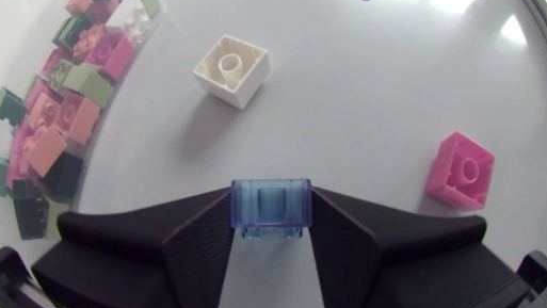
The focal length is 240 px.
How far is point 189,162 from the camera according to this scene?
13.5 cm

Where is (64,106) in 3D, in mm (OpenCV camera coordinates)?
(-136, -26, 111)

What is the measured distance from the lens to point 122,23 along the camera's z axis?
0.137 metres

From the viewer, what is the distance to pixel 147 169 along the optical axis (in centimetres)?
13.7

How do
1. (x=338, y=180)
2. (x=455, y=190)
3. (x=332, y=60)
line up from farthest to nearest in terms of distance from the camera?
(x=332, y=60), (x=338, y=180), (x=455, y=190)

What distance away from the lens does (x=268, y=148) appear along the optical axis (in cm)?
13.2

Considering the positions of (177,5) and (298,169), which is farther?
(177,5)

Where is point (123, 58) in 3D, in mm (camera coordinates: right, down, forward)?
(-118, -71, 151)

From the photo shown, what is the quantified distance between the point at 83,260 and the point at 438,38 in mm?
225

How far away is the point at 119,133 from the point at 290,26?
0.145m

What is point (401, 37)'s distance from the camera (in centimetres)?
14.3

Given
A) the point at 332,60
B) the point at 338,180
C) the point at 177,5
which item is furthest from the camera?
the point at 177,5

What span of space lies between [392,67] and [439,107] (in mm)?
41

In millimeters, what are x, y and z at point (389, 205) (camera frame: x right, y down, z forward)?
(61, 28, 116)

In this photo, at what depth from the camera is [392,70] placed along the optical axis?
0.136 meters

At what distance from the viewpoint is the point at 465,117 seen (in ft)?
0.398

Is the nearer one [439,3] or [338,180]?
[338,180]

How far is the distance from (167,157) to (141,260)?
4.32 inches

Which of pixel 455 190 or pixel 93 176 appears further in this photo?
pixel 93 176

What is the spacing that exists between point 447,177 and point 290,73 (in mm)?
108

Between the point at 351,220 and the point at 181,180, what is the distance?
0.106 meters

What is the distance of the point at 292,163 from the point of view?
0.128m

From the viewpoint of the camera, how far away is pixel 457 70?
0.130 m
